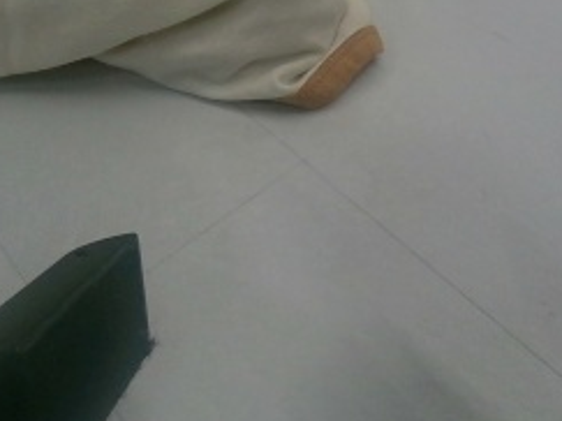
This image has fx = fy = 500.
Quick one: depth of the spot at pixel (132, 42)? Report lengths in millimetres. 199 millimetres
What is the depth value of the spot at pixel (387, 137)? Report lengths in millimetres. 185 millimetres
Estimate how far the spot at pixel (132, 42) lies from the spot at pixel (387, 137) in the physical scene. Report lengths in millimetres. 103 millimetres
